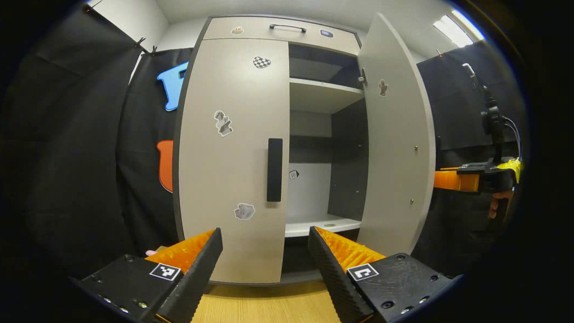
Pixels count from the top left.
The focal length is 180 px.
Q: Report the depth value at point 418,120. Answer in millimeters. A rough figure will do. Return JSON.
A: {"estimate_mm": 261}
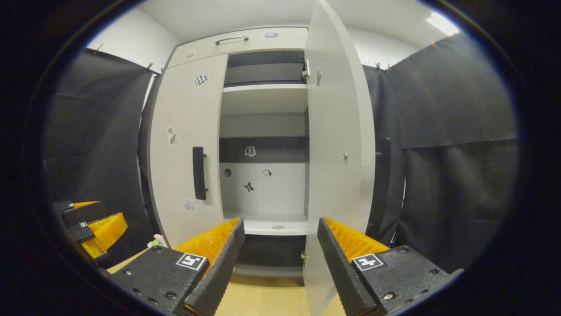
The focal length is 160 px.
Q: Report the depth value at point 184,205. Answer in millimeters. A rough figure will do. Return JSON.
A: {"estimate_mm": 386}
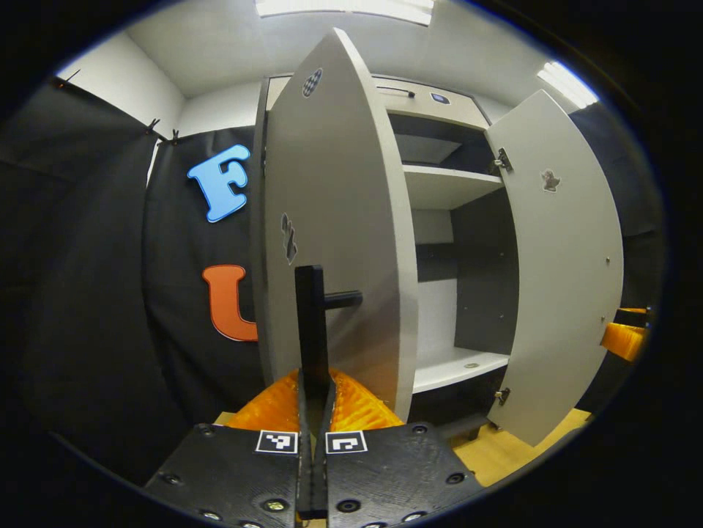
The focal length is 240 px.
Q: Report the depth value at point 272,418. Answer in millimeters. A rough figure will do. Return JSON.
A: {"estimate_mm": 75}
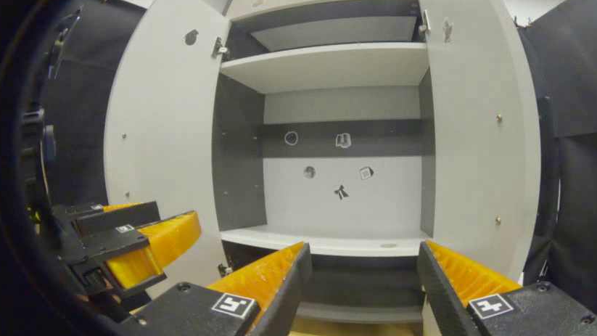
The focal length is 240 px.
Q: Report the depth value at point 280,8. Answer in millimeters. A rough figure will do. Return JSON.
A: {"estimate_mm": 435}
